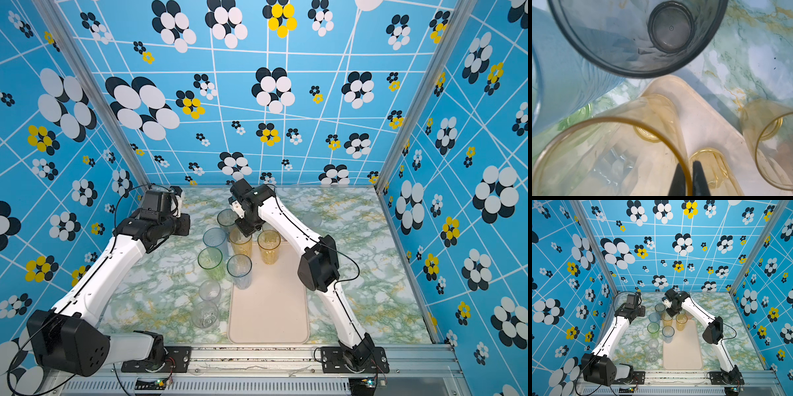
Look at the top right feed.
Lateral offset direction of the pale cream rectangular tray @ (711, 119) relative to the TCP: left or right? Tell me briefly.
With the gripper as reference, the pale cream rectangular tray @ (711, 119) sits to the right.

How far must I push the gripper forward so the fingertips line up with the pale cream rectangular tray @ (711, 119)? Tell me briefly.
The approach-axis offset between the TCP and the pale cream rectangular tray @ (711, 119) is 0.111 metres.

